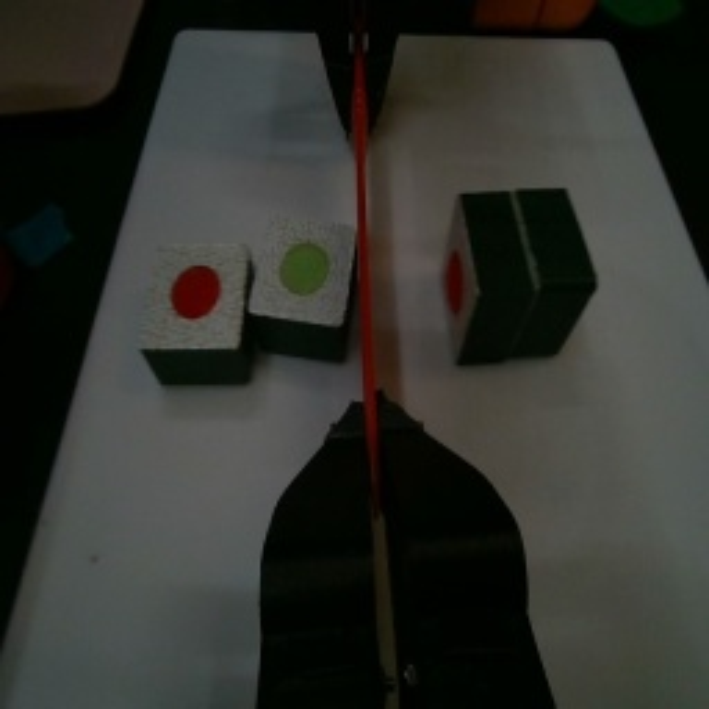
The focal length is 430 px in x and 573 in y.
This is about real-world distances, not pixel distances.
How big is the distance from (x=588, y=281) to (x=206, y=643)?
146 millimetres

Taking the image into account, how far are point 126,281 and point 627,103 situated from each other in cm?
24.4

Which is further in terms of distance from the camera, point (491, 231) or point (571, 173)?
point (571, 173)

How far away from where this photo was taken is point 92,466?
144 mm

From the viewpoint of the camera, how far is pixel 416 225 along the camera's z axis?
7.30 inches

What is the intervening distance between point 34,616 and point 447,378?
0.479 feet

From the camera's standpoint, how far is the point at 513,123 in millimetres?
205

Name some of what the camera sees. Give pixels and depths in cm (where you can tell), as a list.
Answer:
- flat cutting board [624,419]: 15.1 cm
- thin plastic toy knife [361,253]
- white cutting board [594,530]: 13.9 cm
- dark green sushi blocks [527,275]: 13.8 cm

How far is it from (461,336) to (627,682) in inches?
3.66

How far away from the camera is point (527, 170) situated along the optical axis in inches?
7.66

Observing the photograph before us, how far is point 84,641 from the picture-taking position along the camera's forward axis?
0.413 feet

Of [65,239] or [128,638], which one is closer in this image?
[128,638]

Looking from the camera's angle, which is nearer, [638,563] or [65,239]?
[638,563]

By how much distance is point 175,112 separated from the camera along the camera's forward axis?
20.6cm

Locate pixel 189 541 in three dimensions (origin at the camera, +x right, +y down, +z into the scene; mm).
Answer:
(-53, 43, 136)

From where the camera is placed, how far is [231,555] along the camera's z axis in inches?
5.30

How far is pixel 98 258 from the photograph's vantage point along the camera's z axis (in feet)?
0.585

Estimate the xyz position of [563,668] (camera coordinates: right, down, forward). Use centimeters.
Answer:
(6.2, 6.9, 12.6)
